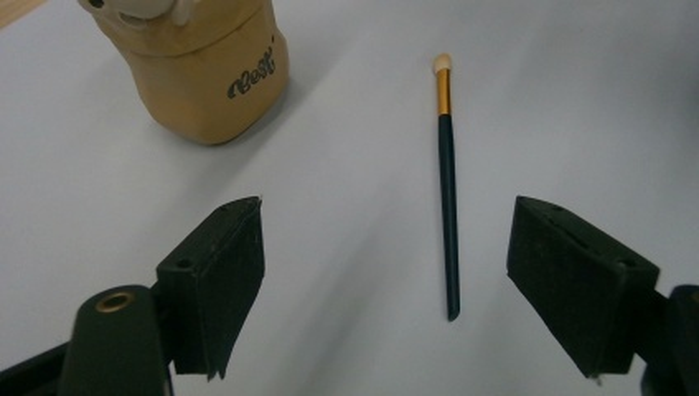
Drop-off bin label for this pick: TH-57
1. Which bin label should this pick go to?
TH-57
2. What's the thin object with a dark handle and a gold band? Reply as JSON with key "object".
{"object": "brush"}
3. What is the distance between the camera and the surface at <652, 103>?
About 20.1 centimetres.
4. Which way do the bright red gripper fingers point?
The gripper fingers aren't red, they're black, and they point in toward each other from the left and right.
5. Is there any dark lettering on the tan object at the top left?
Yes, there is.
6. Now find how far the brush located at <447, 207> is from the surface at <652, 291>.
About 11.0 centimetres.
